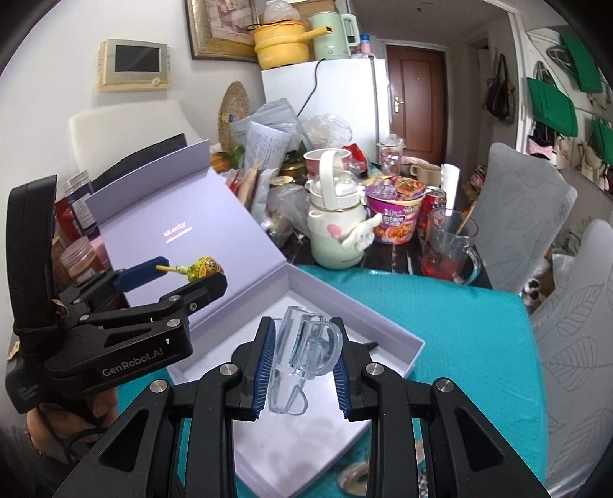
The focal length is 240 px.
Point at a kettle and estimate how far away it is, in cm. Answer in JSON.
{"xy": [339, 227], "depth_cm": 34.7}
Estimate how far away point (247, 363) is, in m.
0.077
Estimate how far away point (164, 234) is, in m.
0.297
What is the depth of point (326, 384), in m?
0.246
